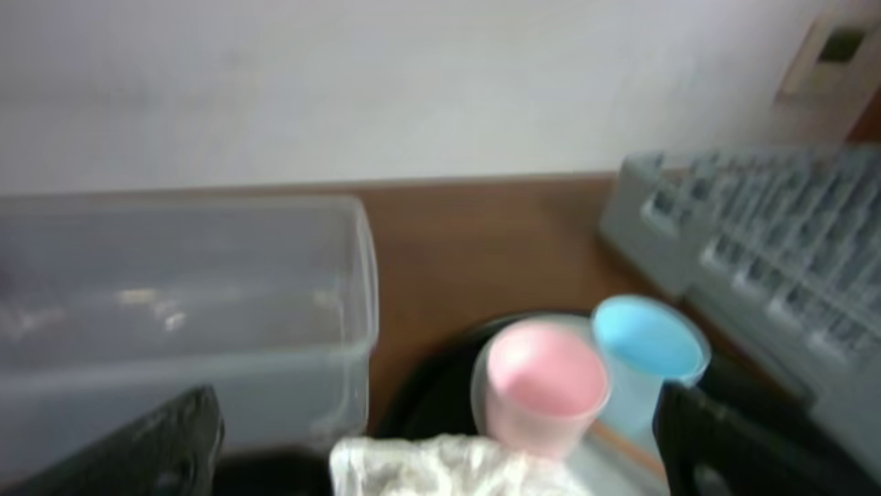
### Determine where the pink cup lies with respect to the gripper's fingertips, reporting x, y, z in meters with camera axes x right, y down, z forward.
[0.068, 0.056, 0.204]

